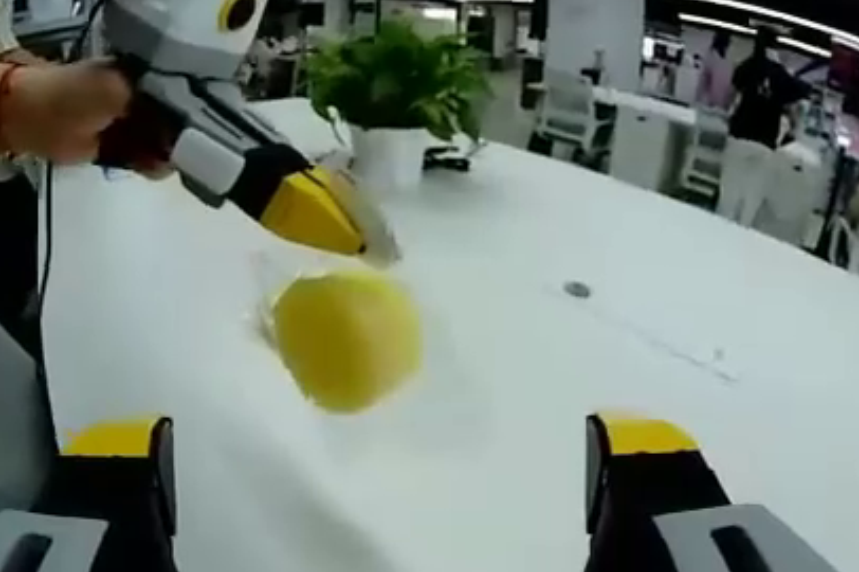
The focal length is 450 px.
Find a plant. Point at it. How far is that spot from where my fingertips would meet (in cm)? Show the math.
Where the fingertips would meet: pixel (416, 408), depth: about 12.8 cm
Plant: pixel (388, 79), depth: about 74.1 cm
Forward = object depth - fingertip depth = 74.1 - 12.8 = 61.3 cm
Right of the fingertips: about 0.4 cm
Down from the fingertips: about -30.7 cm
Distance = sqrt(forward^2 + right^2 + down^2) = sqrt(61.3^2 + 0.4^2 + (-30.7)^2) = 68.6 cm
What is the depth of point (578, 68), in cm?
499.0
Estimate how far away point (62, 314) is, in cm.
45.3
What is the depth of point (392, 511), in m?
0.274
